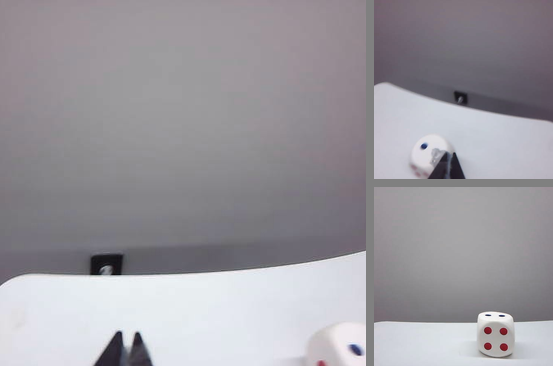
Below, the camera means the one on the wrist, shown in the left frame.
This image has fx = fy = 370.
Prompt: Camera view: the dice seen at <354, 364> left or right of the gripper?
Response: right

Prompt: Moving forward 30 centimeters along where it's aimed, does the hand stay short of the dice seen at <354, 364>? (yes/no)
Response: no

